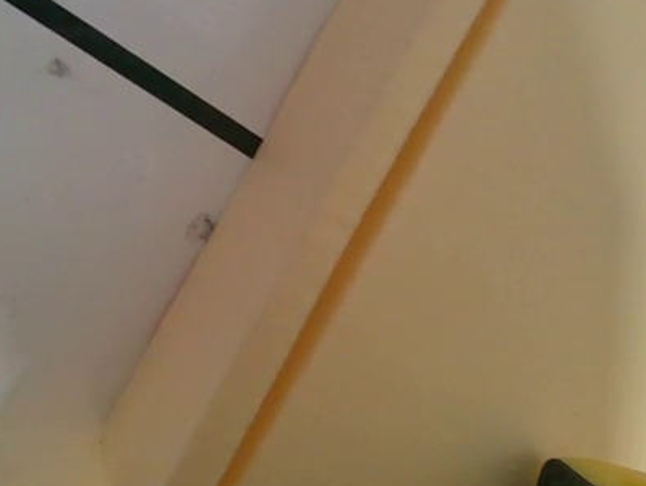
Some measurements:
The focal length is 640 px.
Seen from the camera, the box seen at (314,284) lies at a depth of 8 cm.
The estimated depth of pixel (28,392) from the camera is 10 cm.
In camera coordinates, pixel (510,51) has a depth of 8 cm.
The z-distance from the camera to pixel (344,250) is 8 cm.
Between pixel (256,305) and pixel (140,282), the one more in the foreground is pixel (256,305).
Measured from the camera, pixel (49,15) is 9 cm away.
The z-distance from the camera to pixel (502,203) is 9 cm.
